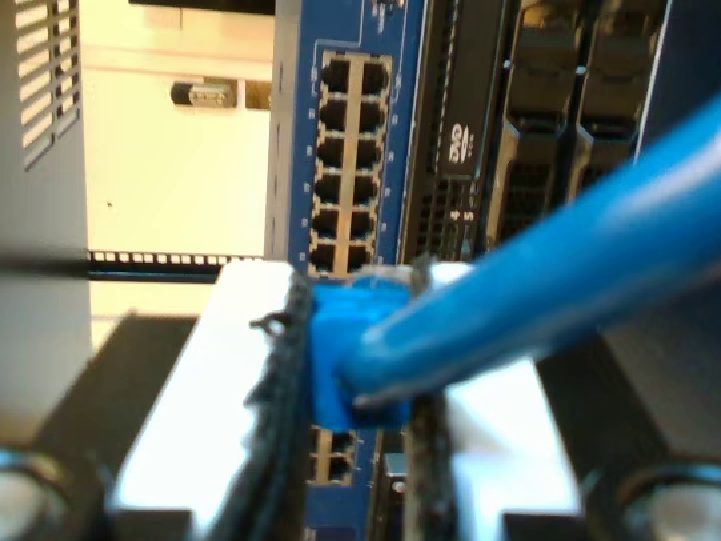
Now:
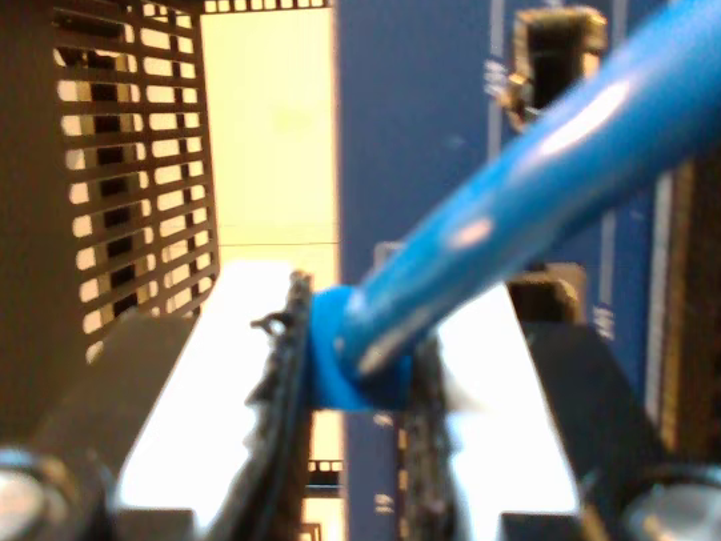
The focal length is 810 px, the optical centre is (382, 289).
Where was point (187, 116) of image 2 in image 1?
out of view
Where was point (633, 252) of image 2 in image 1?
[413, 50]
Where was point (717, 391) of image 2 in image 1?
[437, 103]
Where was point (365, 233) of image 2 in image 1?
[311, 32]
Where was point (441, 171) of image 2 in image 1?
[344, 9]
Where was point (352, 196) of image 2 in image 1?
[307, 15]
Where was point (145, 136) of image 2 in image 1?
out of view
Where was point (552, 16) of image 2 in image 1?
out of view
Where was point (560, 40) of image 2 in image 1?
out of view
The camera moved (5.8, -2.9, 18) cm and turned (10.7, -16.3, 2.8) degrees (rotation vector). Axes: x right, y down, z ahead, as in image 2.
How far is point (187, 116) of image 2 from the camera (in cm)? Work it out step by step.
In image 1: out of view, so can't triangulate
Estimated depth ≈ 50.0 cm
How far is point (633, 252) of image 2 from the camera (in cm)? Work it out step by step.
In image 1: (413, 50)
Lens distortion: small
With the camera's turn undone = (413, 50) rotated by (-10.7, 16.3, -2.8) degrees = (639, 194)
Shift in y = 194 - 252 = -58 px
Pixels from centre = 194 - 289 = -95 px
Depth = (focal length * move down - pixels from centre * move ahead) / shift = (810 * (-2.9) - (-95) * 18) / (-58) = (-2349 - (-1710)) / (-58) = -639 / (-58) = 11.0 cm
